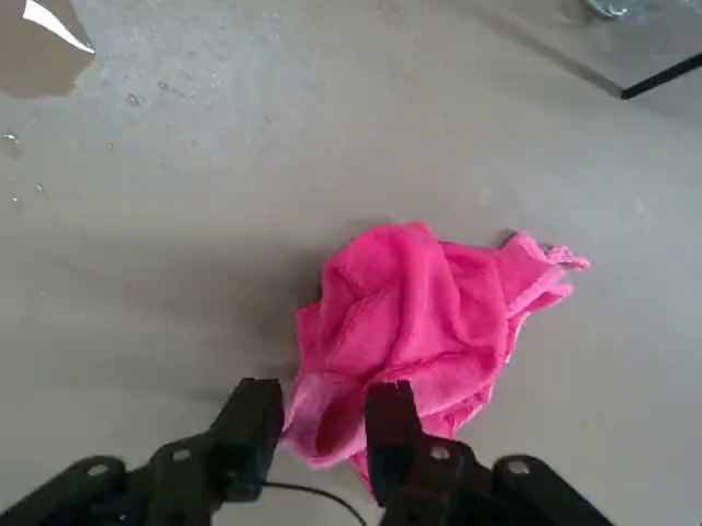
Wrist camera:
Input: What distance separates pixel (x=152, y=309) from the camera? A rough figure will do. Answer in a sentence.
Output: The depth of pixel (x=152, y=309) is 184 mm.
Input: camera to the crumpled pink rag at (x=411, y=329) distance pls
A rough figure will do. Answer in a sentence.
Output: The crumpled pink rag at (x=411, y=329) sits 172 mm from the camera.
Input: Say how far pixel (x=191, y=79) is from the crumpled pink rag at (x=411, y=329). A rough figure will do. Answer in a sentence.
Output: The segment joining pixel (x=191, y=79) and the crumpled pink rag at (x=411, y=329) has a length of 134 mm.
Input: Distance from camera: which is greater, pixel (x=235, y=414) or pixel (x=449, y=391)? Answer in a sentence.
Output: Between pixel (x=449, y=391) and pixel (x=235, y=414), the one that lies farther from the camera is pixel (x=449, y=391).
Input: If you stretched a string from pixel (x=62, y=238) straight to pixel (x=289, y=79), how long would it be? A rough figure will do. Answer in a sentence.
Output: A straight line from pixel (x=62, y=238) to pixel (x=289, y=79) would be 113 mm long.
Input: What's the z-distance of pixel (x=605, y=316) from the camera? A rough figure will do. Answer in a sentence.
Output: From the lens, pixel (x=605, y=316) is about 247 mm away.
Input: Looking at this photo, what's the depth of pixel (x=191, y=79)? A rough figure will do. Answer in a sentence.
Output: The camera is separated from pixel (x=191, y=79) by 170 mm.
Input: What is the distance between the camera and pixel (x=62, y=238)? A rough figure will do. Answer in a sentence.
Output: The estimated depth of pixel (x=62, y=238) from the camera is 170 mm.
